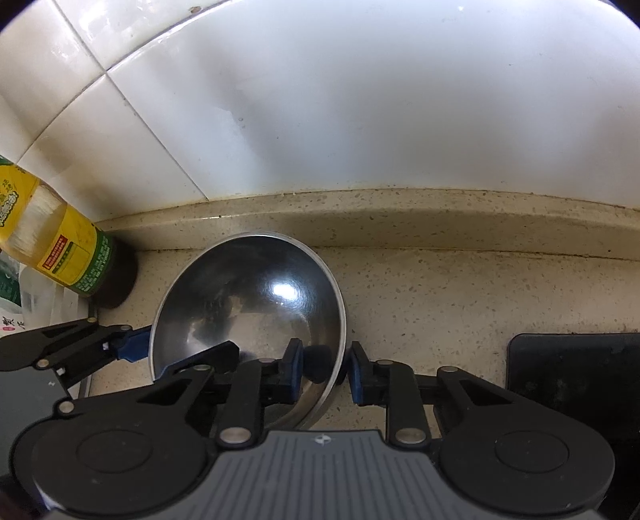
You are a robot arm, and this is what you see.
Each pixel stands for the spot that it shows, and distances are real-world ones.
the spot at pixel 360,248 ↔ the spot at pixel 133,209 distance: 20.4 centimeters
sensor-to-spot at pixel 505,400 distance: 6.4 centimeters
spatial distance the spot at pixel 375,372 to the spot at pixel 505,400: 4.8 centimeters
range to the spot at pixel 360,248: 20.4 centimeters
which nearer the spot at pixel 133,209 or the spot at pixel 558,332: The spot at pixel 558,332
